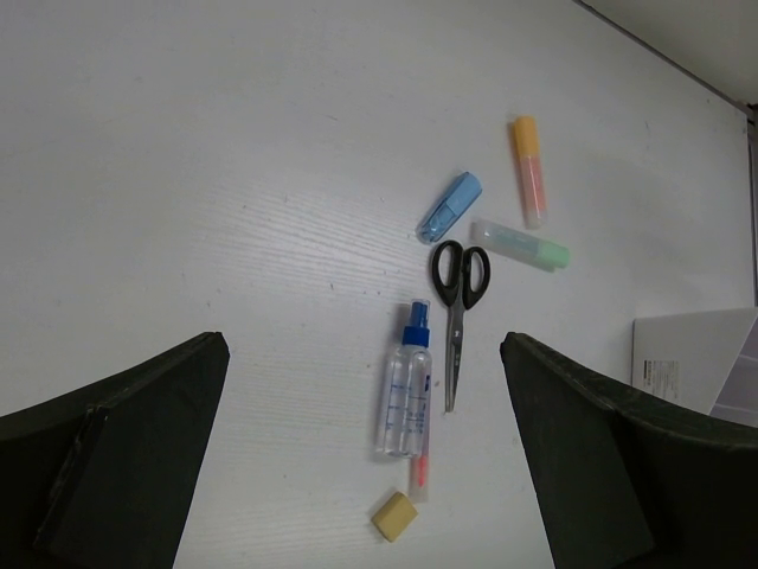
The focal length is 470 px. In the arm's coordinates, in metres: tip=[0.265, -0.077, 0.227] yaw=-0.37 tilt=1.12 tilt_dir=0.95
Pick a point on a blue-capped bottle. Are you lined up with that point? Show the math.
Blue-capped bottle: pixel (404, 420)
Going straight down, the gripper lands at: (240, 359)
Gap right in the image ≈ 0.129 m
Gap up in the image ≈ -0.049 m
Image right, in the arm's axes = (cos(yaw), sin(yaw)) = (cos(-0.37), sin(-0.37)) = (0.932, -0.362)
Image up, in the arm's axes = (-sin(yaw), cos(yaw)) = (0.362, 0.932)
Move = gap right × image right + gap up × image up = 0.129 × (0.932, -0.362) + (-0.049) × (0.362, 0.932) = (0.102, -0.092) m
Target = tip + move = (0.265, -0.077) + (0.102, -0.092) = (0.367, -0.169) m
Length of the move = √(0.102² + (-0.092)²) = 0.137 m
Lined up (within 0.02 m)? 0.137 ≥ 0.02, so no
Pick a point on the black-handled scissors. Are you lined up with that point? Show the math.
Black-handled scissors: pixel (456, 293)
Going straight down, the gripper lands at: (240, 359)
Gap right in the image ≈ 0.192 m
Gap up in the image ≈ 0.061 m
Image right, in the arm's axes = (cos(yaw), sin(yaw)) = (cos(-0.37), sin(-0.37)) = (0.932, -0.362)
Image up, in the arm's axes = (-sin(yaw), cos(yaw)) = (0.362, 0.932)
Move = gap right × image right + gap up × image up = 0.192 × (0.932, -0.362) + 0.061 × (0.362, 0.932) = (0.201, -0.013) m
Target = tip + move = (0.265, -0.077) + (0.201, -0.013) = (0.466, -0.090) m
Length of the move = √(0.201² + (-0.013)²) = 0.201 m
Lined up (within 0.02 m)? 0.201 ≥ 0.02, so no
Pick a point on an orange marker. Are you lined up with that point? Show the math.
Orange marker: pixel (525, 129)
Going straight down, the gripper lands at: (240, 359)
Gap right in the image ≈ 0.275 m
Gap up in the image ≈ 0.240 m
Image right, in the arm's axes = (cos(yaw), sin(yaw)) = (cos(-0.37), sin(-0.37)) = (0.932, -0.362)
Image up, in the arm's axes = (-sin(yaw), cos(yaw)) = (0.362, 0.932)
Move = gap right × image right + gap up × image up = 0.275 × (0.932, -0.362) + 0.240 × (0.362, 0.932) = (0.343, 0.124) m
Target = tip + move = (0.265, -0.077) + (0.343, 0.124) = (0.608, 0.047) m
Length of the move = √(0.343² + 0.124²) = 0.365 m
Lined up (within 0.02 m)? 0.365 ≥ 0.02, so no
